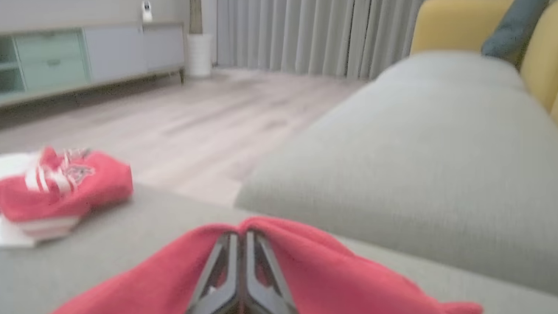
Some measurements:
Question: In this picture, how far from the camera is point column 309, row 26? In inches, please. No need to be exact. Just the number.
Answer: 150

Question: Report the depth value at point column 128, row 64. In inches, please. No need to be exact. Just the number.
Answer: 104

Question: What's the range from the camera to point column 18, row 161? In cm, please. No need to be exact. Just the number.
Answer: 46

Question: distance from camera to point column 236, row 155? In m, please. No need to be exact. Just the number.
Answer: 1.66

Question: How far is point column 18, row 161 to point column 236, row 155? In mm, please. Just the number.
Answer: 1204

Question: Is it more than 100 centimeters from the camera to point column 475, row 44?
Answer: Yes

